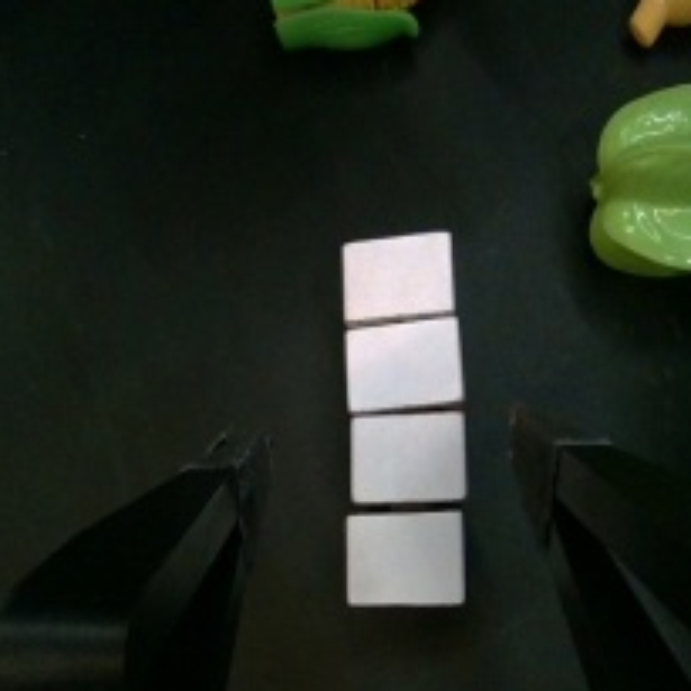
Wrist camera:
Quick one: depth of the surface at (52, 402) in centimetres? -> The camera is 22.7 cm from the surface at (52, 402).
What's the camera's distance to the surface at (176, 446) in centimetres? -> 21.2 cm from the camera.
Figure out whether the surface at (210, 483) or the surface at (517, 554) is nearer the camera. -> The surface at (210, 483) sits closer.
Is the surface at (153, 65) nearer the camera than the surface at (308, 358), or is it the reverse? -> It's the surface at (308, 358).
